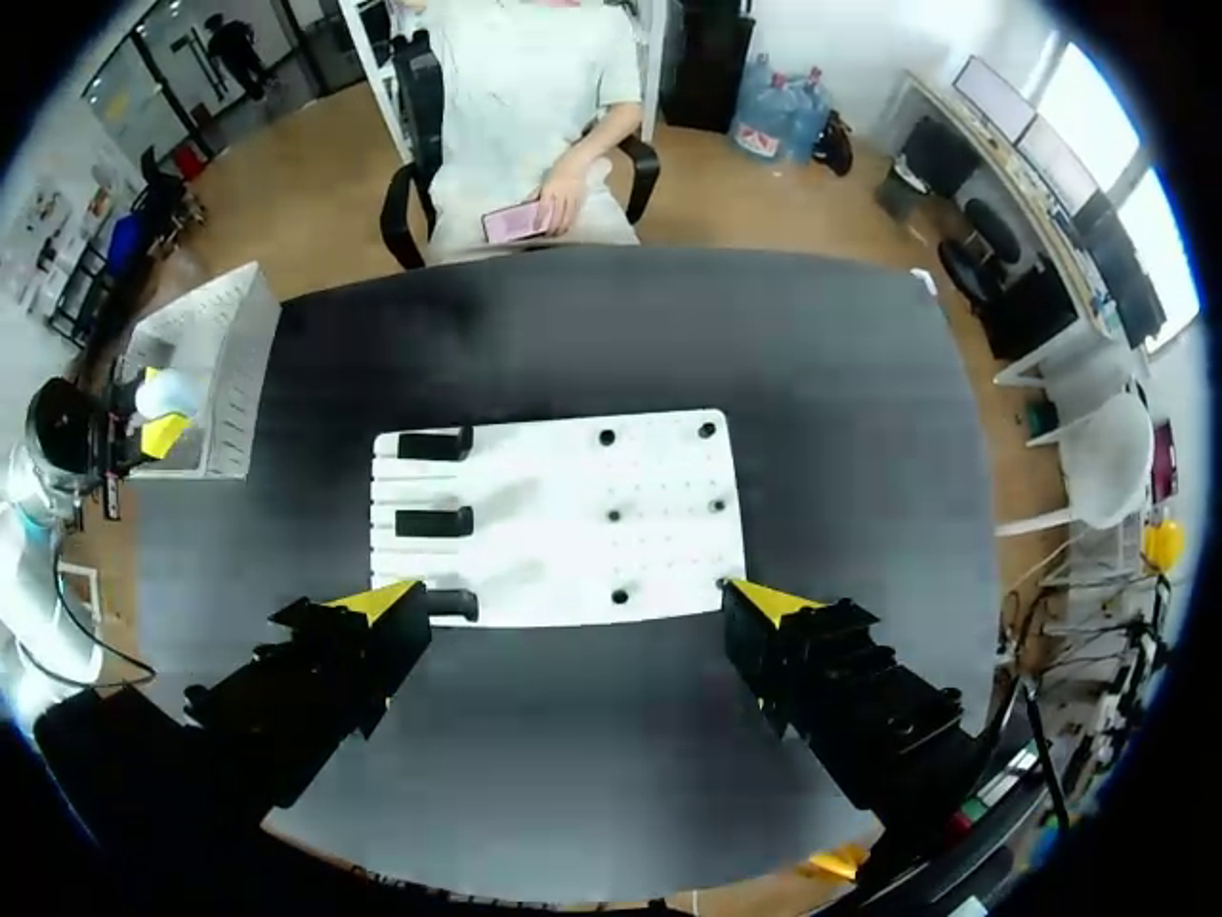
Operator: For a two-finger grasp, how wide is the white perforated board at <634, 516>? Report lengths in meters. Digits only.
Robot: 0.155
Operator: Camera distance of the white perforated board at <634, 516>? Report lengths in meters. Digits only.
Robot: 0.301
